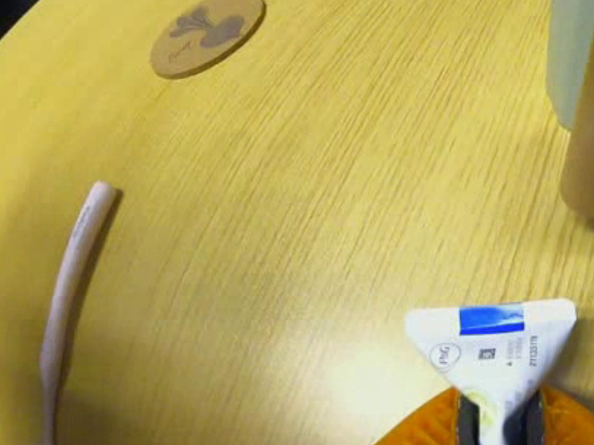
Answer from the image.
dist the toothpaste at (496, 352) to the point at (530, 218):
0.054 metres
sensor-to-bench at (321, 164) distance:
0.178 metres
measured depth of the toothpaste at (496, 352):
0.114 metres
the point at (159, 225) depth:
0.197 metres
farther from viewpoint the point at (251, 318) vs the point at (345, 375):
The point at (251, 318)
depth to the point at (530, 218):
0.137 metres
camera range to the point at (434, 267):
0.143 metres
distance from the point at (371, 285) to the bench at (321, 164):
0.058 metres
